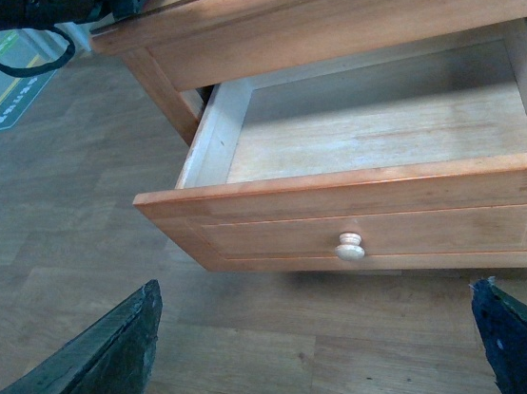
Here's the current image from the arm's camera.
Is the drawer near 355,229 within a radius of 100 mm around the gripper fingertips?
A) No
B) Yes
A
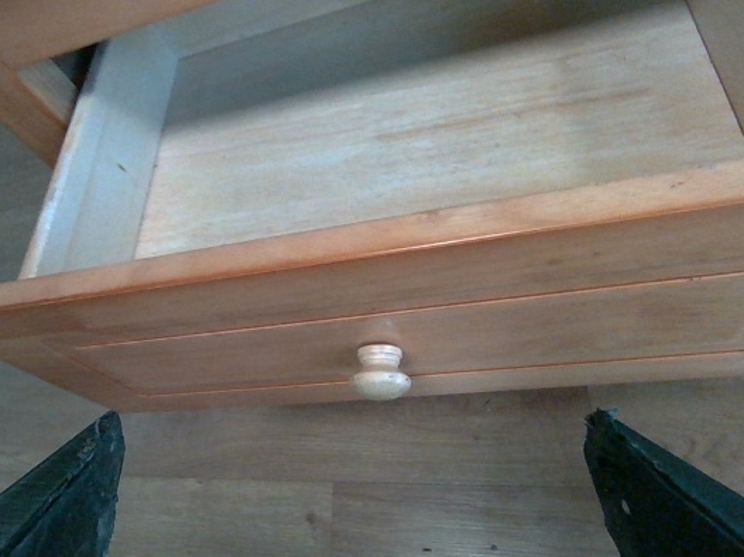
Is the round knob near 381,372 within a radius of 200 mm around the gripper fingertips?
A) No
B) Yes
B
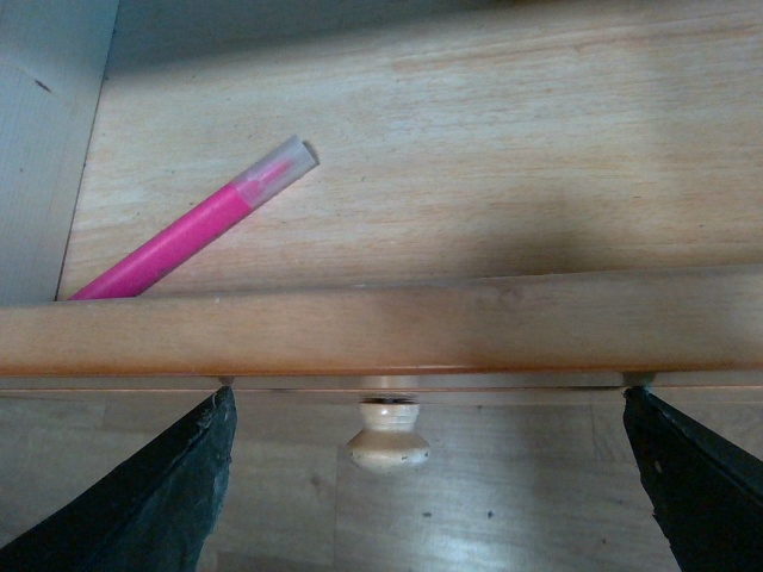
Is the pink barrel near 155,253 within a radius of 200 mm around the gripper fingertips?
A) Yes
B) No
A
